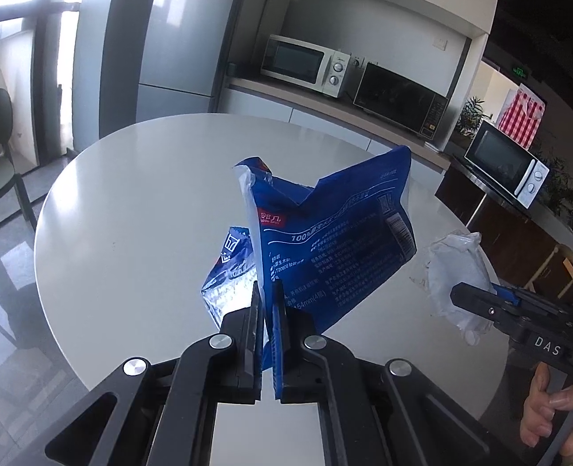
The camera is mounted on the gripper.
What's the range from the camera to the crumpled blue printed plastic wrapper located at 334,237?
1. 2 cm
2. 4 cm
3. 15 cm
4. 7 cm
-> 3.
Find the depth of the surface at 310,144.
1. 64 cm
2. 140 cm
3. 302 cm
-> 1.
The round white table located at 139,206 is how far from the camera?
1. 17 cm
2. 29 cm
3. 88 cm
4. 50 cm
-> 2.
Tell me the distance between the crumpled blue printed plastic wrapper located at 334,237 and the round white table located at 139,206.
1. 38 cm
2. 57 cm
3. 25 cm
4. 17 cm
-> 3.
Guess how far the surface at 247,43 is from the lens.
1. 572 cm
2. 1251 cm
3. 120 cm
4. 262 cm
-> 3.
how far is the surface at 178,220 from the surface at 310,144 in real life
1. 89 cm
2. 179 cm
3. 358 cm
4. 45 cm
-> 4.
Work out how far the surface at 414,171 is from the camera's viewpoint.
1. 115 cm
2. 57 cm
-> 1.
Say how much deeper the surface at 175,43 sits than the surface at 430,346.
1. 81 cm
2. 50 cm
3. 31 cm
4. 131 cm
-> 1.
